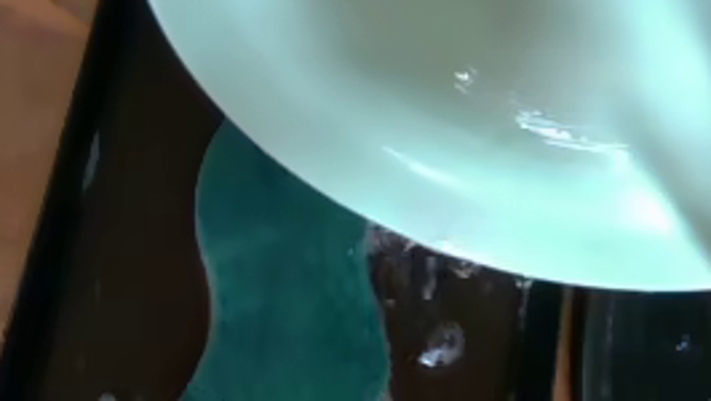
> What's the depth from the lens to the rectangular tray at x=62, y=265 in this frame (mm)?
About 333 mm
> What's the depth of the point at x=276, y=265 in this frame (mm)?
About 335 mm
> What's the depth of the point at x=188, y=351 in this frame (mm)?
About 334 mm
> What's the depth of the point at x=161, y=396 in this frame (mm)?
About 330 mm
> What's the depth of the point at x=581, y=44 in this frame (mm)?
About 200 mm
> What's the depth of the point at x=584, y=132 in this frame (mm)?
About 212 mm
